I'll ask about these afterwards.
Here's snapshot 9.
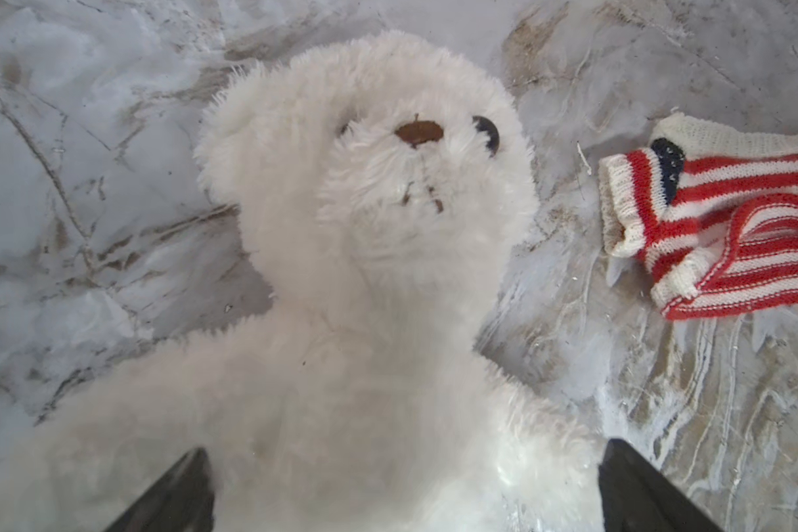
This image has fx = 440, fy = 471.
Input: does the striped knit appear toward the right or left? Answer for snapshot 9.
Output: Right
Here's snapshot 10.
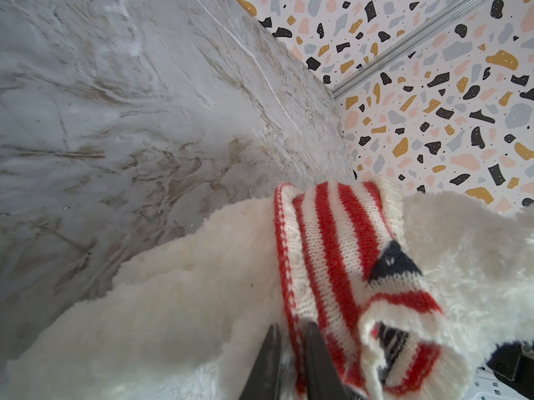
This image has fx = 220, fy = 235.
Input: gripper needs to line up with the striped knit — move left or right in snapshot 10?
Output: Right
